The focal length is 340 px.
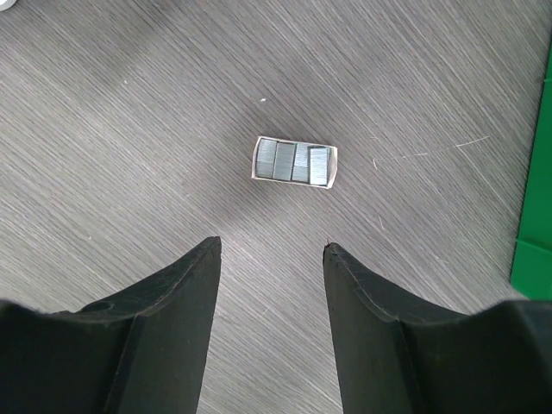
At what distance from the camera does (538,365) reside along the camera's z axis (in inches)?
1.25

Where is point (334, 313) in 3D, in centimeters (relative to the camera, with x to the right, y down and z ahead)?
(2.0, 3.8, 12.1)

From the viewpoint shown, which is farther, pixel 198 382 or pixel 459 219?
pixel 459 219

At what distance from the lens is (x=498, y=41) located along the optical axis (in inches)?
9.75

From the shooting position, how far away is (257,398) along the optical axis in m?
0.29

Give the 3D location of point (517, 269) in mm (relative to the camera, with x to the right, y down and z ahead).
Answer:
(203, 53, 282)

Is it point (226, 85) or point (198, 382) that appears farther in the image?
point (226, 85)

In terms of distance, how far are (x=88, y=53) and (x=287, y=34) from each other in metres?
0.13

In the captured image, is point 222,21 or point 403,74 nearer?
point 222,21

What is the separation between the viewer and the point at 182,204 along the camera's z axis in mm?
243

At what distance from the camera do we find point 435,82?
0.814 feet

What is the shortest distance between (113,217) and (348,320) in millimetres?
199

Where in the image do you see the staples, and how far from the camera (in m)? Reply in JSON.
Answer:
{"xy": [295, 161], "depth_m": 0.245}

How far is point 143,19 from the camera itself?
8.44 inches

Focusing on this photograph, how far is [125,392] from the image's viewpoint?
63mm

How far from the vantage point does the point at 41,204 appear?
0.23 metres

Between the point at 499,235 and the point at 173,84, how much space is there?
28.5 centimetres

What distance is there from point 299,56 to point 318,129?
2.03 inches
